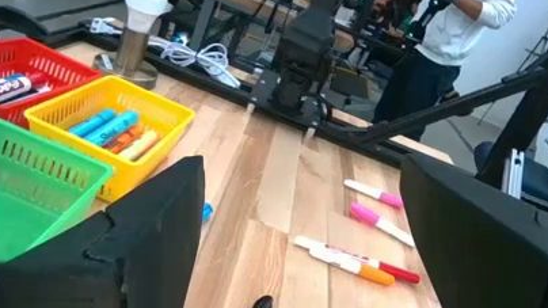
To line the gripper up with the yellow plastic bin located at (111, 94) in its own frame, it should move 19.3 cm to the left and 11.2 cm down.
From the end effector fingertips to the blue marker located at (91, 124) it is 39.9 cm.
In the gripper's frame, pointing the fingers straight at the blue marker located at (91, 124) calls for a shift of 19.5 cm to the left and 12.4 cm down.
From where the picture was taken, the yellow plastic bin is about 51.2 cm away.
